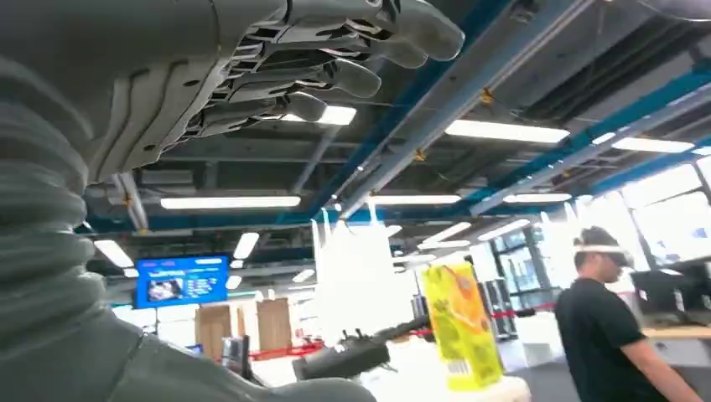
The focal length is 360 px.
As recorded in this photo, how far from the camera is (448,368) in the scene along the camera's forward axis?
14.63 inches

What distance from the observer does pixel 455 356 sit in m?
0.37

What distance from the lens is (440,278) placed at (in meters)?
0.38

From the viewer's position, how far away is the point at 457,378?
1.187 ft

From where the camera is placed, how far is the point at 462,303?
1.223ft

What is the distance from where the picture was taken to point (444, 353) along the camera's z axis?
37.6 cm
